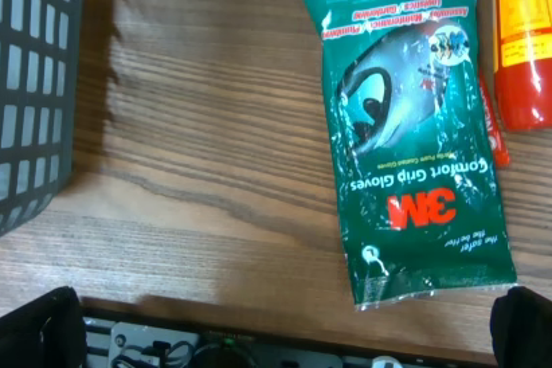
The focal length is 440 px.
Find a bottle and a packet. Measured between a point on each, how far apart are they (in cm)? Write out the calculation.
Bottle: pixel (537, 69), depth ~ 32.1 cm
Packet: pixel (391, 0), depth ~ 33.9 cm
Gap in the image plane ~ 11.9 cm
Depth gap = 33.9 - 32.1 = 1.8 cm
Straight-line distance = sqrt(gap in the image plane**2 + depth gap**2) = sqrt(11.9**2 + 1.8**2) = 12.0 cm
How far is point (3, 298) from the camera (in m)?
0.394
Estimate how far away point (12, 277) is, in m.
0.393
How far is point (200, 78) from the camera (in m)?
0.381
